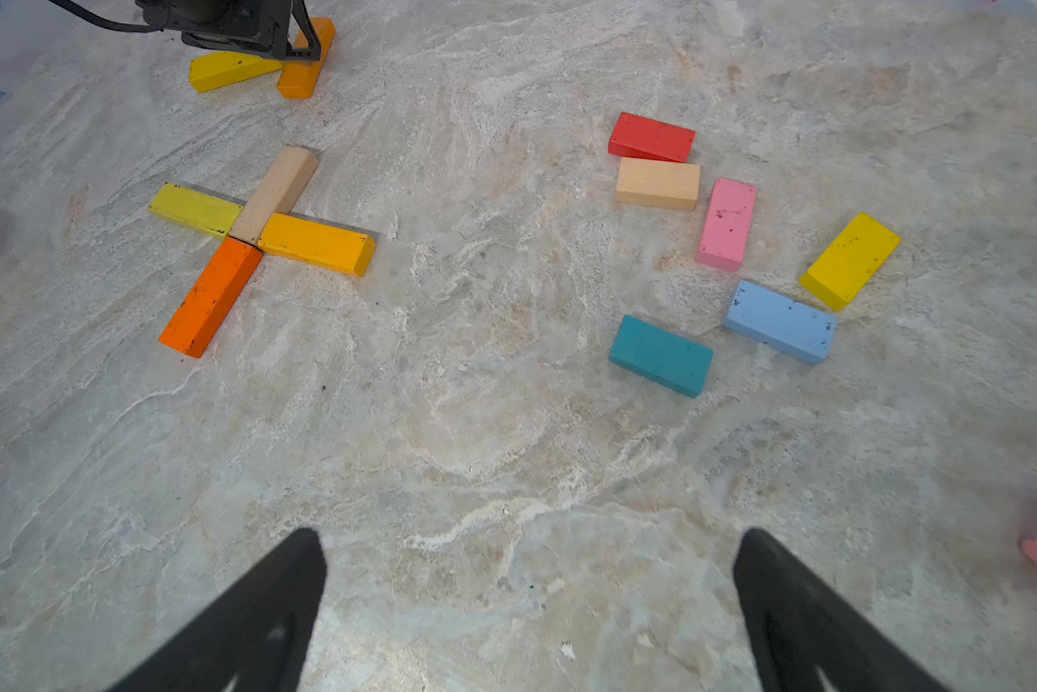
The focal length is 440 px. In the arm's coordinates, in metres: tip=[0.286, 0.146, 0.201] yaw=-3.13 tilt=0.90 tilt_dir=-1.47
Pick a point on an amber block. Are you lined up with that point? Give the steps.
Amber block: at (317, 244)
Going straight down, the gripper lands at: (569, 531)
Gap right in the image ~ -0.189 m
Gap up in the image ~ 0.186 m
Image right, in the arm's axes = (cos(yaw), sin(yaw)) = (cos(-3.13), sin(-3.13)) = (-1.000, -0.012)
Image up, in the arm's axes = (-sin(yaw), cos(yaw)) = (0.012, -1.000)
Move = gap right * image right + gap up * image up = -0.189 * (-1.000, -0.012) + 0.186 * (0.012, -1.000) = (0.191, -0.184) m
Goal = tip + move = (0.286, 0.146) + (0.191, -0.184) = (0.477, -0.038) m
Length of the move = sqrt(0.191**2 + (-0.184)**2) = 0.265 m
Lined up (within 0.02 m)? 0.265 >= 0.02, so no
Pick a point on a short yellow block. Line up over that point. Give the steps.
Short yellow block: at (851, 260)
Going straight down, the gripper lands at: (569, 531)
Gap right in the image ~ 0.192 m
Gap up in the image ~ 0.153 m
Image right, in the arm's axes = (cos(yaw), sin(yaw)) = (cos(-3.13), sin(-3.13)) = (-1.000, -0.012)
Image up, in the arm's axes = (-sin(yaw), cos(yaw)) = (0.012, -1.000)
Move = gap right * image right + gap up * image up = 0.192 * (-1.000, -0.012) + 0.153 * (0.012, -1.000) = (-0.190, -0.155) m
Goal = tip + move = (0.286, 0.146) + (-0.190, -0.155) = (0.096, -0.009) m
Length of the move = sqrt((-0.190)**2 + (-0.155)**2) = 0.245 m
Lined up before the move (within 0.02 m)? 0.245 >= 0.02, so no
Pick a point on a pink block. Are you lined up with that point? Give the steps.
Pink block: at (727, 224)
Going straight down, the gripper lands at: (569, 531)
Gap right in the image ~ 0.117 m
Gap up in the image ~ 0.185 m
Image right, in the arm's axes = (cos(yaw), sin(yaw)) = (cos(-3.13), sin(-3.13)) = (-1.000, -0.012)
Image up, in the arm's axes = (-sin(yaw), cos(yaw)) = (0.012, -1.000)
Move = gap right * image right + gap up * image up = 0.117 * (-1.000, -0.012) + 0.185 * (0.012, -1.000) = (-0.115, -0.186) m
Goal = tip + move = (0.286, 0.146) + (-0.115, -0.186) = (0.171, -0.040) m
Length of the move = sqrt((-0.115)**2 + (-0.186)**2) = 0.219 m
Lined up (within 0.02 m)? 0.219 >= 0.02, so no
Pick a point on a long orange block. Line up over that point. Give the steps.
Long orange block: at (211, 297)
Going straight down, the gripper lands at: (569, 531)
Gap right in the image ~ -0.267 m
Gap up in the image ~ 0.148 m
Image right, in the arm's axes = (cos(yaw), sin(yaw)) = (cos(-3.13), sin(-3.13)) = (-1.000, -0.012)
Image up, in the arm's axes = (-sin(yaw), cos(yaw)) = (0.012, -1.000)
Move = gap right * image right + gap up * image up = -0.267 * (-1.000, -0.012) + 0.148 * (0.012, -1.000) = (0.269, -0.145) m
Goal = tip + move = (0.286, 0.146) + (0.269, -0.145) = (0.555, 0.001) m
Length of the move = sqrt(0.269**2 + (-0.145)**2) = 0.306 m
Lined up before the move (within 0.02 m)? 0.306 >= 0.02, so no
